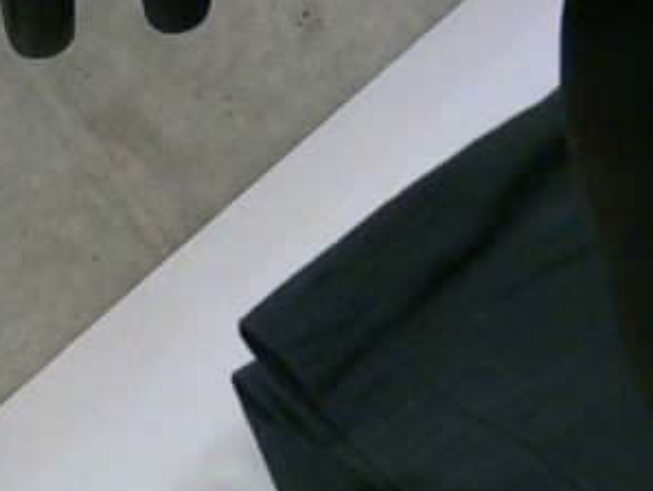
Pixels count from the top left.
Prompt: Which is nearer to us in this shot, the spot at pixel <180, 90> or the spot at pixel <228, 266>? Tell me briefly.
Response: The closer one is the spot at pixel <228, 266>.

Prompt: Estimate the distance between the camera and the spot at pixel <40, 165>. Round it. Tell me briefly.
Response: Its depth is about 63 cm.

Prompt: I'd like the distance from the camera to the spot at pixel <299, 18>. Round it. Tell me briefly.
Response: About 73 cm.

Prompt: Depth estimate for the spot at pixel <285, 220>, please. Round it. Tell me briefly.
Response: Around 58 cm.

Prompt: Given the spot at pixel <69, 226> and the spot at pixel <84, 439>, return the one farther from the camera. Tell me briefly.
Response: Farther: the spot at pixel <69, 226>

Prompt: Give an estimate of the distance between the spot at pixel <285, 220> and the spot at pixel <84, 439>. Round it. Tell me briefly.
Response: My estimate is 20 cm.

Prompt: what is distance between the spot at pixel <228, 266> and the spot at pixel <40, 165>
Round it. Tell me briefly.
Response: ~17 cm

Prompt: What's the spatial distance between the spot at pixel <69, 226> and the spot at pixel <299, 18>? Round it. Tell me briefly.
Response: My estimate is 26 cm.

